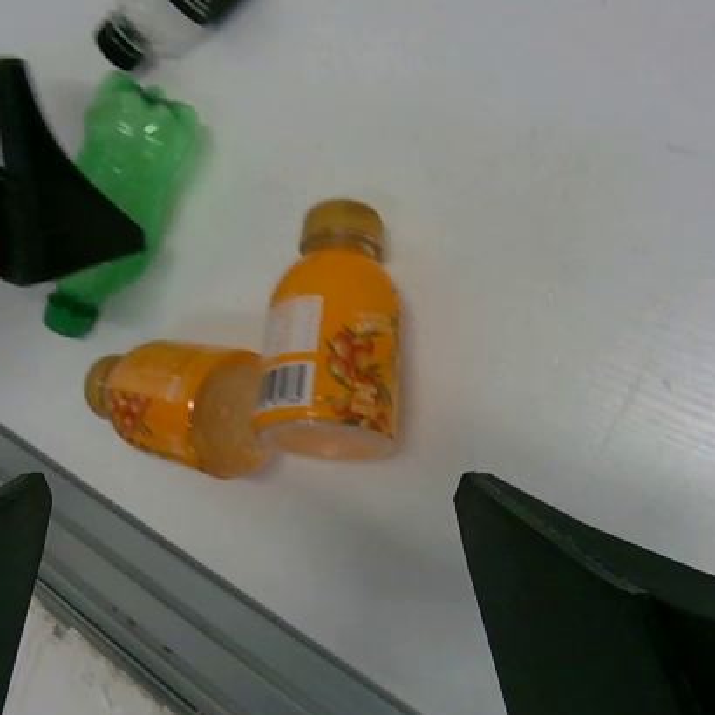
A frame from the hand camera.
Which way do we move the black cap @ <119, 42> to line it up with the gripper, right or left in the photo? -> right
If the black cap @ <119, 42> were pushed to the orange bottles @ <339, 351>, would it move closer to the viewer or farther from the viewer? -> closer
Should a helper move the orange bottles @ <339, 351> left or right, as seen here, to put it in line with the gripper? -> left
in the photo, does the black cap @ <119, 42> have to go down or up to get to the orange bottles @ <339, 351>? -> down
